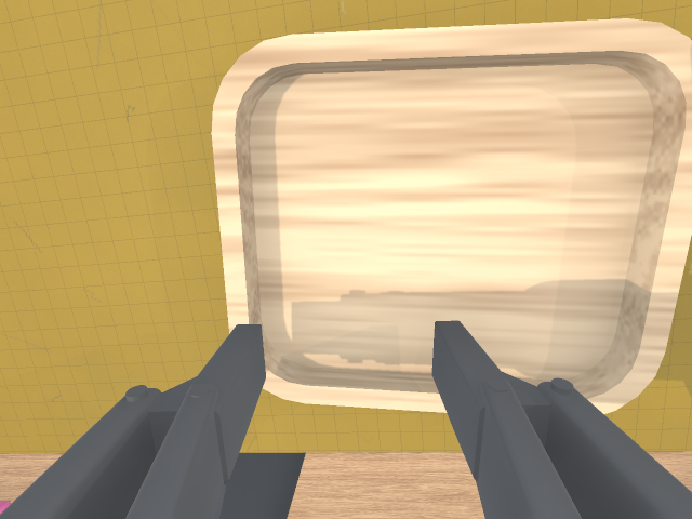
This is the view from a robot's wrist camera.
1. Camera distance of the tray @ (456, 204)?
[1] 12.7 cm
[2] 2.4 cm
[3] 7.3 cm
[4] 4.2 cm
1
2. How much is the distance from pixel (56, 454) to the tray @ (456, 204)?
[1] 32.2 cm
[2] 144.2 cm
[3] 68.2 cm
2
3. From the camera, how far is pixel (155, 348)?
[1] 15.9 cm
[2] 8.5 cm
1
